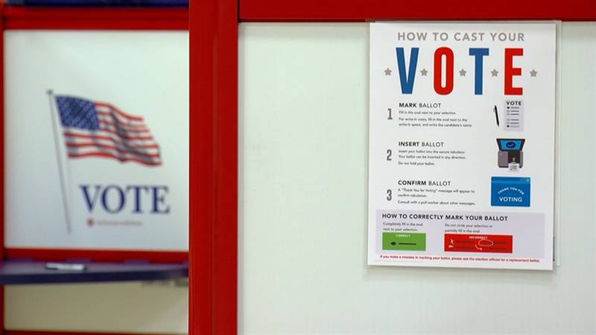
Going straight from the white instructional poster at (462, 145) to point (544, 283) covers 18.6 centimetres.
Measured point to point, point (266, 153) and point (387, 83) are 16.2 centimetres apart.
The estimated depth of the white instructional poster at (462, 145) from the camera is 112.9 centimetres.
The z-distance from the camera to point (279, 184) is 114.5 centimetres.
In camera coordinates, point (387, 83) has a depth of 113.0 centimetres.
